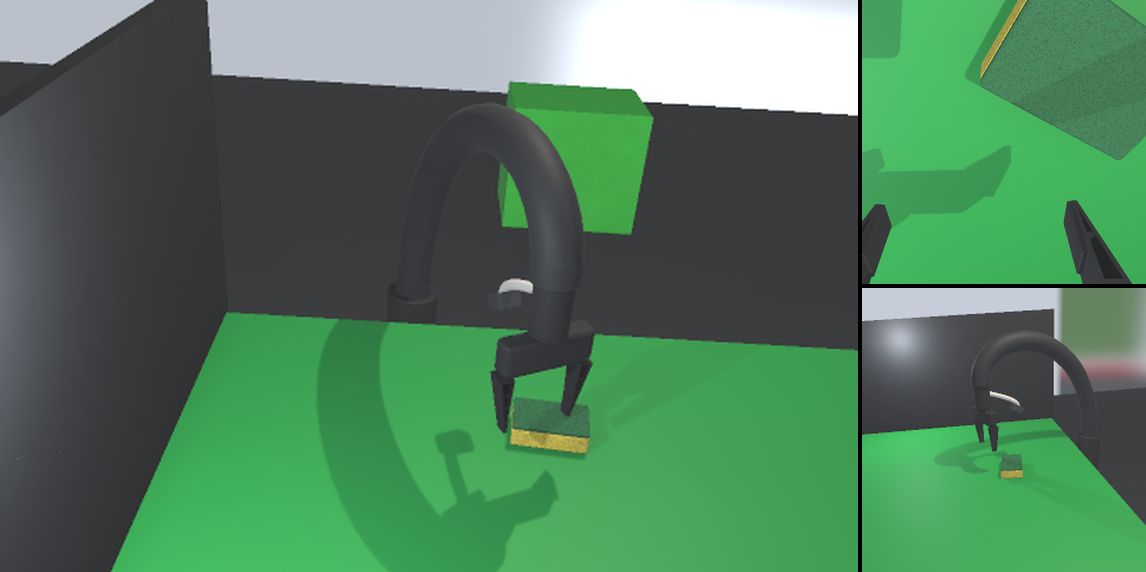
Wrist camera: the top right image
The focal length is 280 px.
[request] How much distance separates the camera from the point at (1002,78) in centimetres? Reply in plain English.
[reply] The point at (1002,78) is at a depth of 15.2 cm.
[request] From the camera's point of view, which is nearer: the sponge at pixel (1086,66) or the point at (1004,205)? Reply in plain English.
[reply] Of the sponge at pixel (1086,66) and the point at (1004,205), the one in front from the camera's view is the sponge at pixel (1086,66).
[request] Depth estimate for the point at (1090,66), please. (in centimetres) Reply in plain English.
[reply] The point at (1090,66) sits 15.1 cm from the camera.
